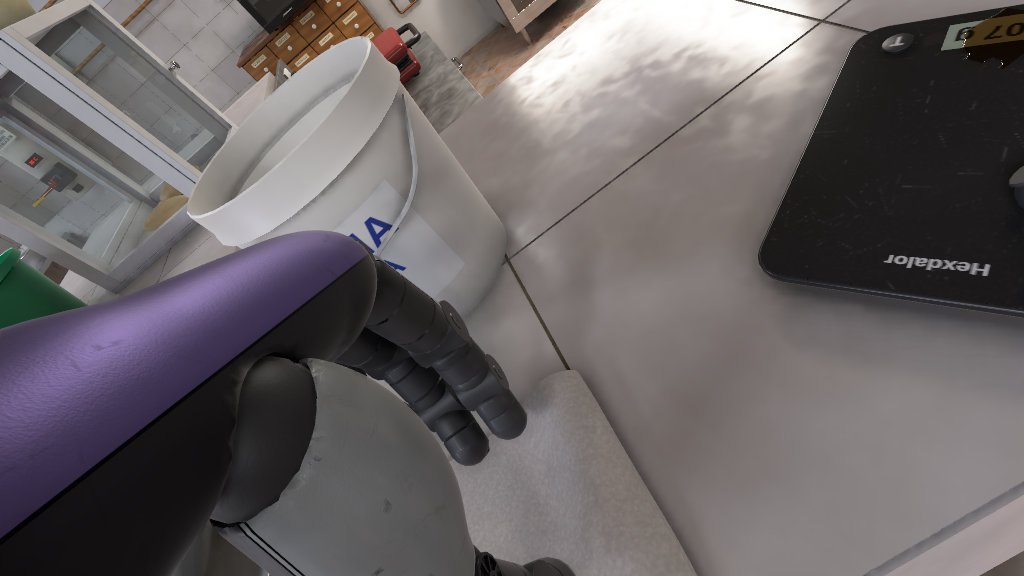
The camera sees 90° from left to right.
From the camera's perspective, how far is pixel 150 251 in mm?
1144

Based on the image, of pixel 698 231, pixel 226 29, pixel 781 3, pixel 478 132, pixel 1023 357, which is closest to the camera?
pixel 1023 357

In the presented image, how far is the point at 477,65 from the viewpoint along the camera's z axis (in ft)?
12.055

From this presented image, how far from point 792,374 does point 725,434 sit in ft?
0.161

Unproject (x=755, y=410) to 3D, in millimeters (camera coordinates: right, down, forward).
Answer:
(133, 67, 280)

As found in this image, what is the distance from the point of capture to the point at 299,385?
0.122m

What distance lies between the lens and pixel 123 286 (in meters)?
1.171

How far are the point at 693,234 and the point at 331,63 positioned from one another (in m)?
0.339

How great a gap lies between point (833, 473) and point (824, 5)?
39.6 cm

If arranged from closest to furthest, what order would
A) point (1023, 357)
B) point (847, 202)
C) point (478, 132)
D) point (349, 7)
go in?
point (1023, 357), point (847, 202), point (478, 132), point (349, 7)

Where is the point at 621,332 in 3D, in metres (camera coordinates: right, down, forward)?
(0.076, 0.031, 0.357)

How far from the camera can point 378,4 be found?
3.591m

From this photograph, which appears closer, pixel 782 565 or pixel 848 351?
pixel 782 565

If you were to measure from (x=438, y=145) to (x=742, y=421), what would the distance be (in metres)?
0.298

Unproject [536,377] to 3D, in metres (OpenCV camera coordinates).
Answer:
(0.018, 0.065, 0.375)

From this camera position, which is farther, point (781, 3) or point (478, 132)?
point (478, 132)

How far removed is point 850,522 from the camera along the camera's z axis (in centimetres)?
23.1

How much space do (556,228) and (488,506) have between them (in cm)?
24.0

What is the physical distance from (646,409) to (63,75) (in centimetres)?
116.2

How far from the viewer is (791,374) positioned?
28.0 cm

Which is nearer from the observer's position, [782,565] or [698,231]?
[782,565]

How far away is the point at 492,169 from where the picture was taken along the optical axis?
0.581 meters

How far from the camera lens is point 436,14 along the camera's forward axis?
3739 mm
